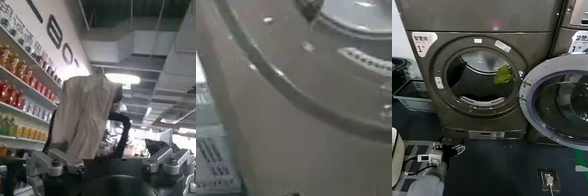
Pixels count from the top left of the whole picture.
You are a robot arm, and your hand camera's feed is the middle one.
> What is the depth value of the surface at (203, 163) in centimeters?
7.0 centimeters
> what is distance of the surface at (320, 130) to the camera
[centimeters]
3.8 centimeters
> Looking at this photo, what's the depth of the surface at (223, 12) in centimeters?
3.5 centimeters
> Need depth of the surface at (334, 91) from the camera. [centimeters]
3.7 centimeters
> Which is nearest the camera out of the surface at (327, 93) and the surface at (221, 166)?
the surface at (327, 93)
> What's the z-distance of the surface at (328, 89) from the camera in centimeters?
3.7 centimeters
